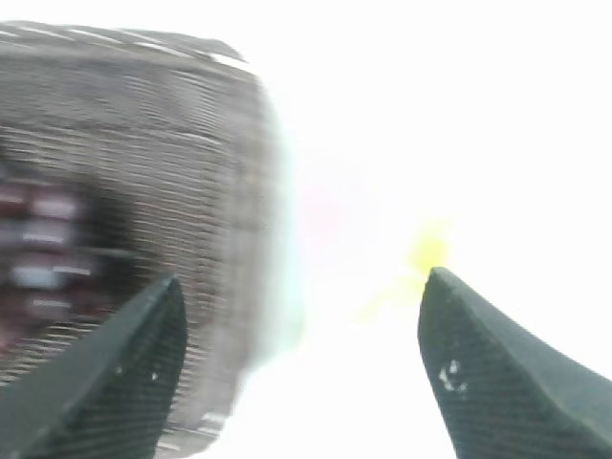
Along the approach direction, how far is the black basket at column 172, row 144 past the fingertips? Use a full sentence.
The along-axis distance from the fingertips to the black basket at column 172, row 144 works out to 18.7 centimetres.

In this image, how far are the gripper's fingertips from the grape at column 38, row 240? Use a full sentence.
Measured at the fingertips, my distance to the grape at column 38, row 240 is 21.8 centimetres.

What's the horizontal offset of the black basket at column 172, row 144 from the tool tip in this view? Use a full sentence.
Lining my fingers up with the black basket at column 172, row 144 takes a sideways move of 7.8 centimetres left.

